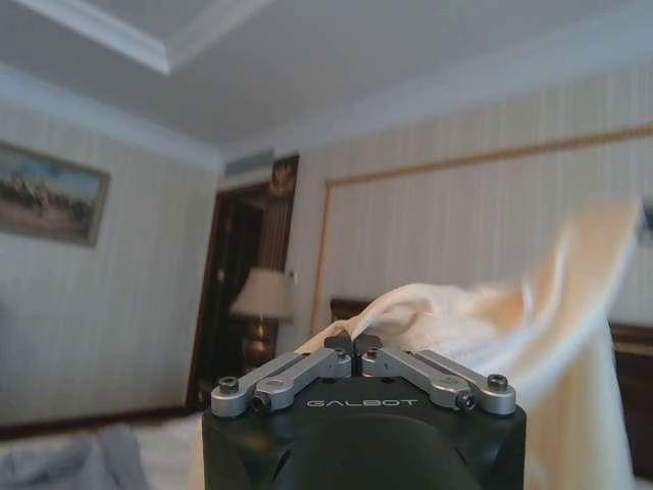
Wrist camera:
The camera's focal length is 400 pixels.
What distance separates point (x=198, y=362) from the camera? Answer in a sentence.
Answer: I'd say 11.8 feet.
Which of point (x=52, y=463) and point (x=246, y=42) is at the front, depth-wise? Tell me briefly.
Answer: Closer: point (x=52, y=463)
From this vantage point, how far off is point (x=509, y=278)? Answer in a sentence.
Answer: I'd say 6.1 feet.
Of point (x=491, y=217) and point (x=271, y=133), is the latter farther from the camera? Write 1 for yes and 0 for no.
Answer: 1
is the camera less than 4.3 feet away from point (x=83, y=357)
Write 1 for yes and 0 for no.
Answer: 0
